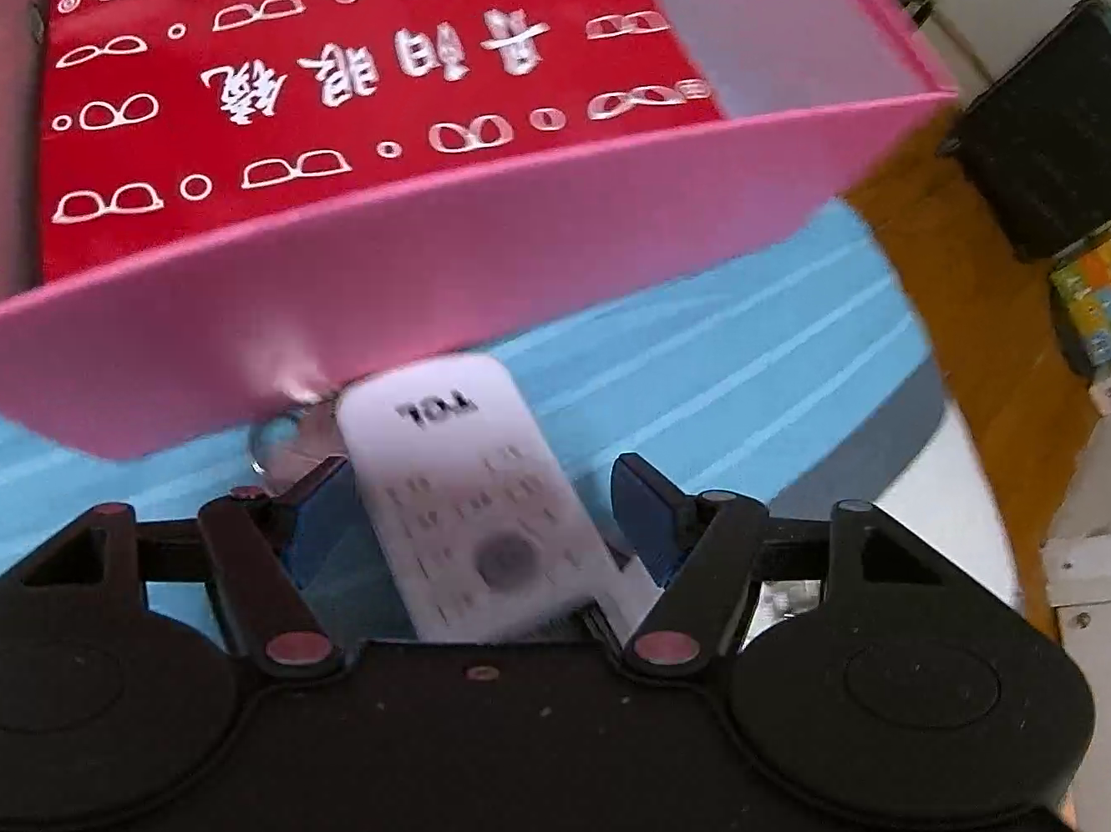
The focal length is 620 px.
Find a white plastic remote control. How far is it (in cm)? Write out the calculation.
Pixel: (483, 494)
Opposite edges: (377, 540), (562, 467)
Size in the image = √((562 − 377)² + (540 − 467)²) = 199 px
Actual size ≈ 5.4 cm
Depth = focal length × actual size / size in the image = 620 × 5.4 / 199 = 16.8 cm
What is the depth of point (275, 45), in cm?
19.2
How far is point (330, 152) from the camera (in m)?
0.186
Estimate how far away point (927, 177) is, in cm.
96.4
